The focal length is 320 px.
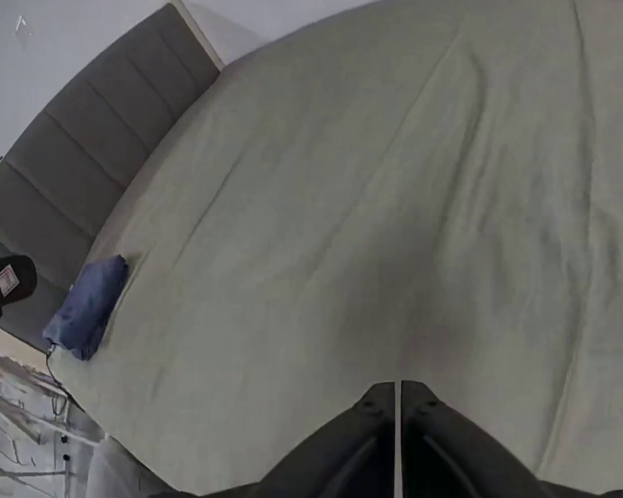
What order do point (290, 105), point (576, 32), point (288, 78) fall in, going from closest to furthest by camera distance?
point (576, 32)
point (290, 105)
point (288, 78)

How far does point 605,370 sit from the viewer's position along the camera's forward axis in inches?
5.14

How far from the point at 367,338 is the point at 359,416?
15.8 cm

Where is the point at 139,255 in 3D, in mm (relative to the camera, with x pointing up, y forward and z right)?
(-10, 535, -308)

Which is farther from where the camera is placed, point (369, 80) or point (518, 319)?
point (369, 80)

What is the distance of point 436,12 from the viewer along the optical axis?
1.782ft

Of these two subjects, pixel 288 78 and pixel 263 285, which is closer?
pixel 263 285

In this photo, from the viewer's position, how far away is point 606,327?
142 millimetres

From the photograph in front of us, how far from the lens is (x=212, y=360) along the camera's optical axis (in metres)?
0.308

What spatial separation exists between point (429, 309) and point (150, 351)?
342 millimetres

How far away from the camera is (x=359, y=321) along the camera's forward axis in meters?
0.247

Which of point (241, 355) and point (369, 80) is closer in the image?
point (241, 355)

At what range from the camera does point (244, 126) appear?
594 millimetres

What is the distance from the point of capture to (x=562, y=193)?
205 mm

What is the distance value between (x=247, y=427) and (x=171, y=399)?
11.7 cm

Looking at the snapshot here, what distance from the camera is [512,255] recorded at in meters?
0.206

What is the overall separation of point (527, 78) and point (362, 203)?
0.868ft

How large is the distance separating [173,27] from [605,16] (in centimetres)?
125.9

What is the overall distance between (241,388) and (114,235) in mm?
594

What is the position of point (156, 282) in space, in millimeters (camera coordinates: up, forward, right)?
(-47, 449, -230)

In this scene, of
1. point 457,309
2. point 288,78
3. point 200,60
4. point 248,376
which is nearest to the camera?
point 457,309

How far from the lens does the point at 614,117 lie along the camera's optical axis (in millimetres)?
208

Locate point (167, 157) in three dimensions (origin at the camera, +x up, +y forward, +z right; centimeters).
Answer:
(22.6, 77.2, -37.7)
